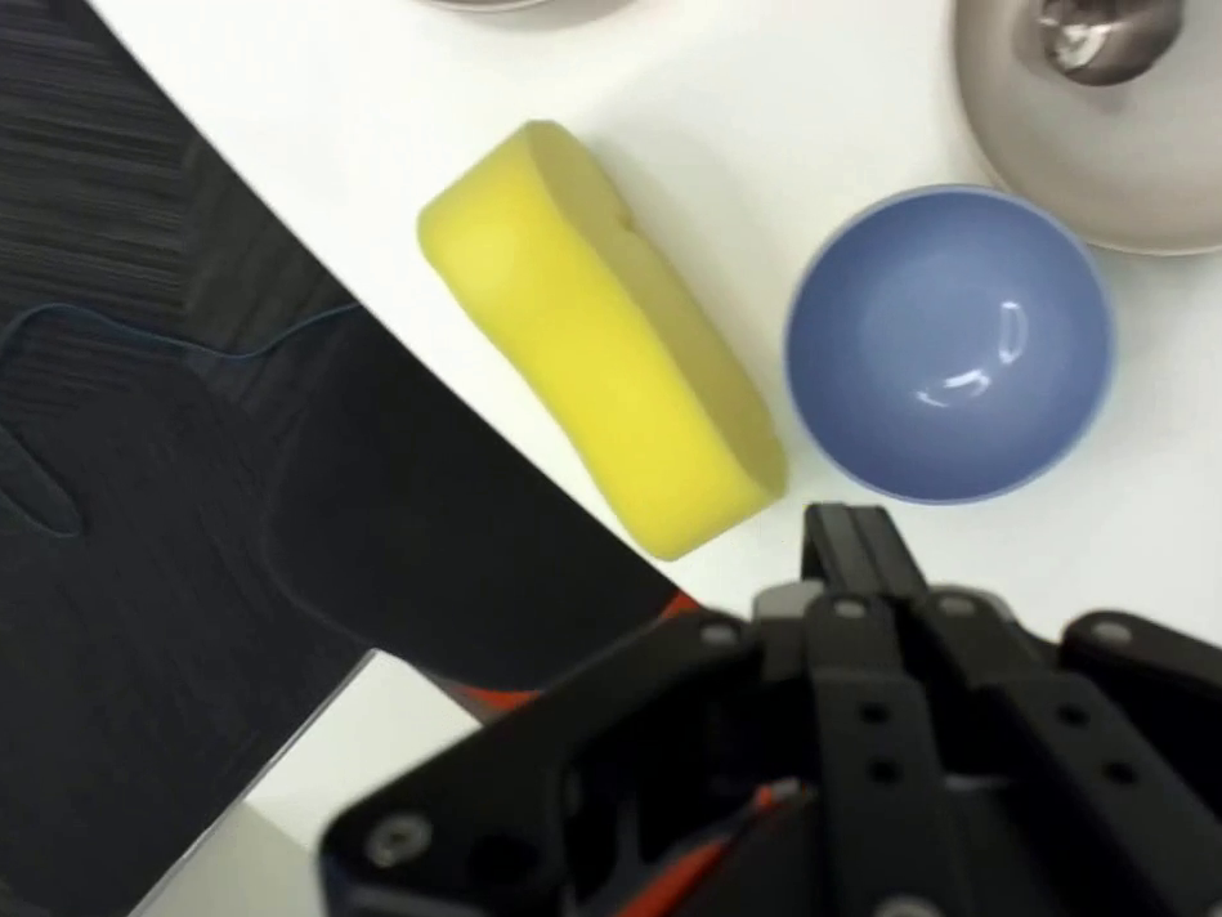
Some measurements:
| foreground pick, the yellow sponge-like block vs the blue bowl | The yellow sponge-like block |
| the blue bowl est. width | 0.151m |
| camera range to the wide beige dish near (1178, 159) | 0.479m |
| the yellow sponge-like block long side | 0.207m |
